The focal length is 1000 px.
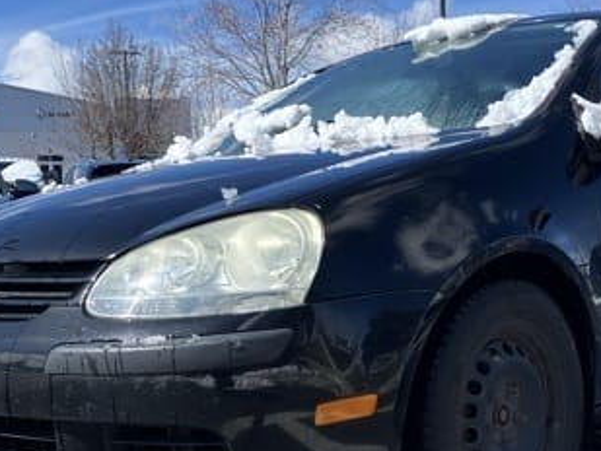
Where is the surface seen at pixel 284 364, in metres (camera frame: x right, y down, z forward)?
(-0.04, 0.31, 2.26)

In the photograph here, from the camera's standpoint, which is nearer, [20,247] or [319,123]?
[20,247]

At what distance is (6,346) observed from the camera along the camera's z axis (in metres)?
2.45

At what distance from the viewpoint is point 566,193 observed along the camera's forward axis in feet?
9.39

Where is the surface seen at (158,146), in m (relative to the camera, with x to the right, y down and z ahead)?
(-5.31, -2.92, 38.81)

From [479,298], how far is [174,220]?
31.8 inches

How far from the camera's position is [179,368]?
7.38 ft

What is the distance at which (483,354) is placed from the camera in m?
2.61

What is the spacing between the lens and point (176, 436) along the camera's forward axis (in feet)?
7.60

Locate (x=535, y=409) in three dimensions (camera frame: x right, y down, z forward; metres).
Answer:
(0.66, 0.52, 2.74)

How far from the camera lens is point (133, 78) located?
38557 millimetres

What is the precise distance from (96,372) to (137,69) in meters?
37.3

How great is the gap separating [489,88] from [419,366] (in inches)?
47.9

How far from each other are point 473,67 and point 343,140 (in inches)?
24.2

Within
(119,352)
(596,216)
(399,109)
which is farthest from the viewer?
(399,109)

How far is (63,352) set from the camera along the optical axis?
2.35 meters

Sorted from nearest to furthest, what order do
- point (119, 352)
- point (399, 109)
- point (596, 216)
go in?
point (119, 352) → point (596, 216) → point (399, 109)

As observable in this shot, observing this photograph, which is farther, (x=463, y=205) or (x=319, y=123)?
(x=319, y=123)

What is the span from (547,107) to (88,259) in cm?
144

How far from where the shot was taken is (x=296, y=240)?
7.81 ft

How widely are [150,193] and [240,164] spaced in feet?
1.24

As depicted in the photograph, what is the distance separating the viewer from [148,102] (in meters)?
38.3
